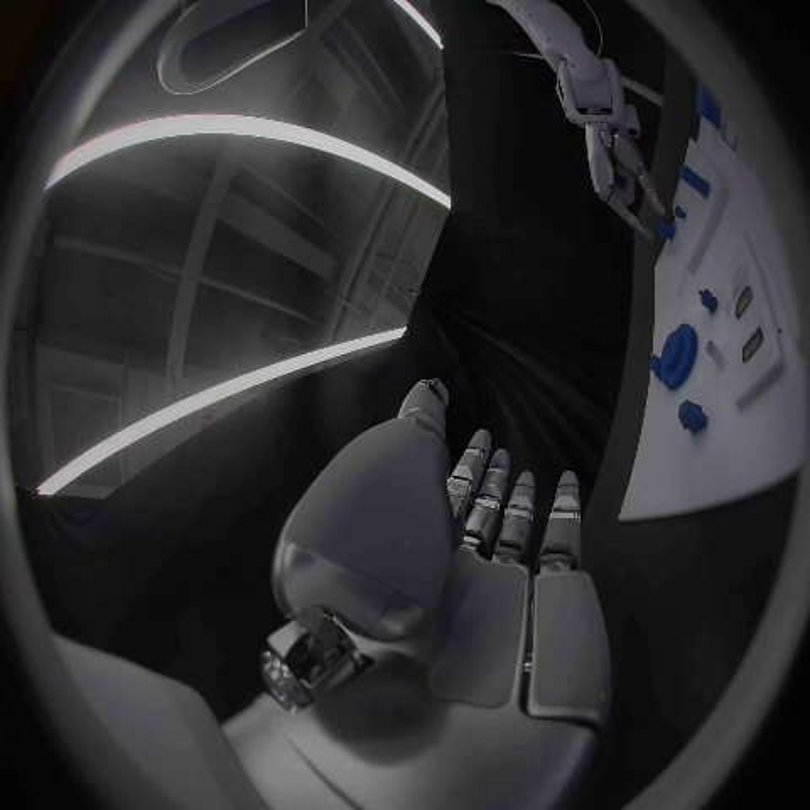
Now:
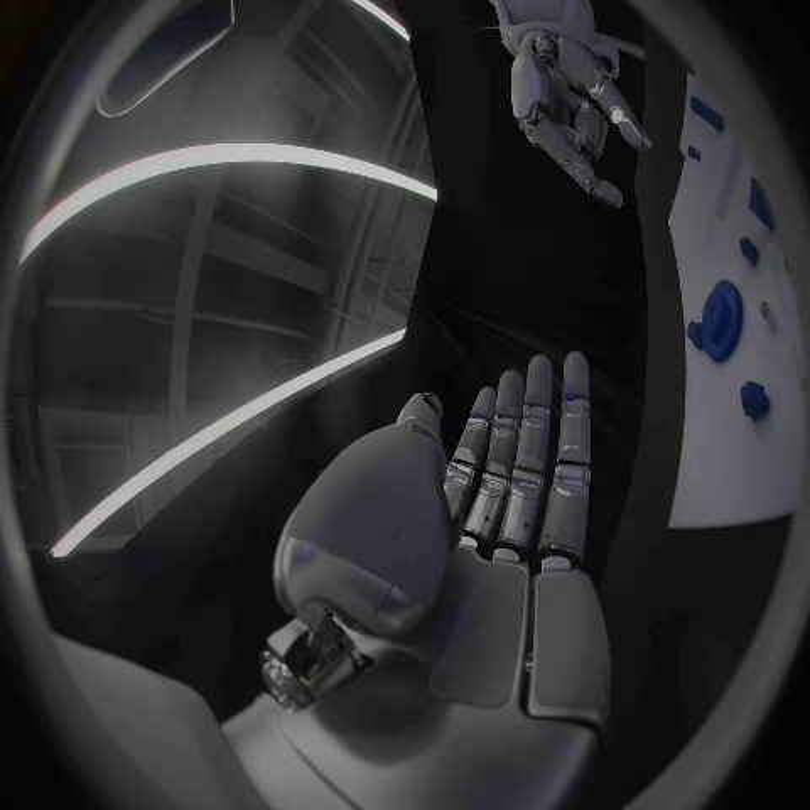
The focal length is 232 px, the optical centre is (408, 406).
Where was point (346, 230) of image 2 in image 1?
[358, 222]
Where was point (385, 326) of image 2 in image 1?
[386, 321]
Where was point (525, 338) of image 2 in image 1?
[518, 355]
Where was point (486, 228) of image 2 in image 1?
[494, 245]
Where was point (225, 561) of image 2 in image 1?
[213, 520]
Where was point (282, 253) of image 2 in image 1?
[293, 234]
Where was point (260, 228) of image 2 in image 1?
[275, 205]
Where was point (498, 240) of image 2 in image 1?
[504, 258]
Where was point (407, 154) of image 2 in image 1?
[426, 157]
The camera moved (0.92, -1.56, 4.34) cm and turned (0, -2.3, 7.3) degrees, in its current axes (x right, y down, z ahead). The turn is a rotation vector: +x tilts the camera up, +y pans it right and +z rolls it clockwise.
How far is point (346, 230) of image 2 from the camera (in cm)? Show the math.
Same point in image 1: (358, 222)
Lens distortion: too large to triangulate
Depth ≈ 223.9 cm
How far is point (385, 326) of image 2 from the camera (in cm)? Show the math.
Same point in image 1: (386, 321)
Lens distortion: too large to triangulate
Depth ≈ 310.1 cm
